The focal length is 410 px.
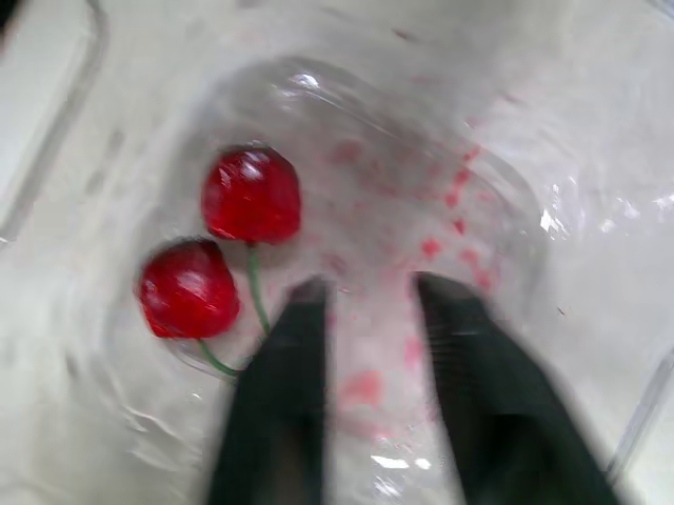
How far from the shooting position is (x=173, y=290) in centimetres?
11.1

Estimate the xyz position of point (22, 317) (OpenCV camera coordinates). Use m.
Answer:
(-0.097, 0.020, 0.125)

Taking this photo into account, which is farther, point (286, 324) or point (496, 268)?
point (496, 268)

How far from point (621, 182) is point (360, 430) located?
0.412ft

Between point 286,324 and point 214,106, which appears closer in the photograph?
point 286,324

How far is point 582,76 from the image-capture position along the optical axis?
139mm

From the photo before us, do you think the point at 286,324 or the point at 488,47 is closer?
the point at 286,324

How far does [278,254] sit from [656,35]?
0.148 metres

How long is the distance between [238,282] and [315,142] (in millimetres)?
51

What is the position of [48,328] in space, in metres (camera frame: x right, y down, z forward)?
(-0.089, 0.024, 0.126)

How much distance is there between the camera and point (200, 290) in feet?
0.370

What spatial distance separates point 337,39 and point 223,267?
0.080 metres

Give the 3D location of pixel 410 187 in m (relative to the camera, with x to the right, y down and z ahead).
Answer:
(0.024, -0.022, 0.138)

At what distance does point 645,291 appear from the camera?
144 mm

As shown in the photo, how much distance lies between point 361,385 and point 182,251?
0.073 metres

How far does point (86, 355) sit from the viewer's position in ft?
0.421

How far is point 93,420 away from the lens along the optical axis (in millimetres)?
129

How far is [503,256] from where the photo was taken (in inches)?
5.59

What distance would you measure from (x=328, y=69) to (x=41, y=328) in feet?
0.395

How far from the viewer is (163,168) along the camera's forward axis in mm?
128

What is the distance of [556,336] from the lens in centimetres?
14.4
